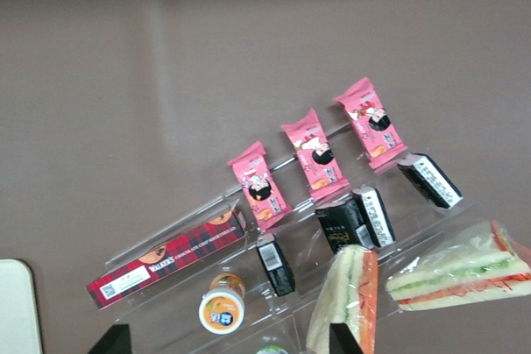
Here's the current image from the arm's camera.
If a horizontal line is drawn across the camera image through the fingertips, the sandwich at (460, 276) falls above it.
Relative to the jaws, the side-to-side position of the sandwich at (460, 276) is 22.3 cm to the right.
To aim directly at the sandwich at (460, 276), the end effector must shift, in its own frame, down.
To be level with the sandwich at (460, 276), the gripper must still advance 19.1 cm.
